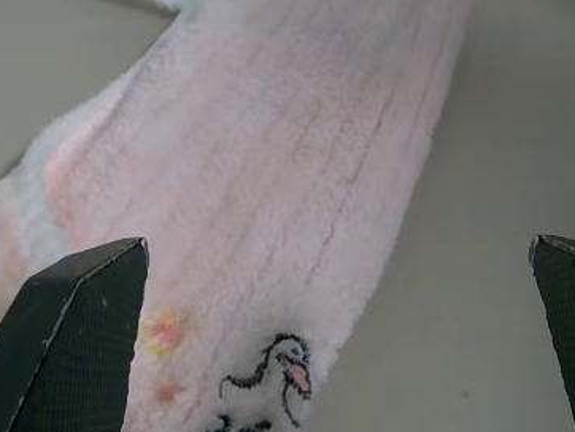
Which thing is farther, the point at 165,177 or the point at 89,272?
the point at 165,177

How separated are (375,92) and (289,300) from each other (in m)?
0.103

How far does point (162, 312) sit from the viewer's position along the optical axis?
16.2cm

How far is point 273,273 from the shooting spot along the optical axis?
0.177 metres

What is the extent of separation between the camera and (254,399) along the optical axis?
0.502 feet

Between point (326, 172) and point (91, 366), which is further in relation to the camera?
point (326, 172)

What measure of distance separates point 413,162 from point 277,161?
53 millimetres

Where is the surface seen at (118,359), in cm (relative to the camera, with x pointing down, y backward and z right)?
(2.0, -8.8, -2.4)

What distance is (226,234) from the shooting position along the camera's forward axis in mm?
181

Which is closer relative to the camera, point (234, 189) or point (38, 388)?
point (38, 388)

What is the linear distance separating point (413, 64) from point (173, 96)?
0.103 meters

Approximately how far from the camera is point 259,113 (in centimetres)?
21.7

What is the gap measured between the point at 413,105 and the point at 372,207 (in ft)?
0.193

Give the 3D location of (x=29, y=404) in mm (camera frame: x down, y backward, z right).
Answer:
(18, -61, -25)

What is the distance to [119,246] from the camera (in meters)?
0.096

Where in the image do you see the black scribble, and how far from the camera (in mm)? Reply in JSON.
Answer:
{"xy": [261, 405], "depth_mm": 153}

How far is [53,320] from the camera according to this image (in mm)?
69

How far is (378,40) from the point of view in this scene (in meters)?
0.262
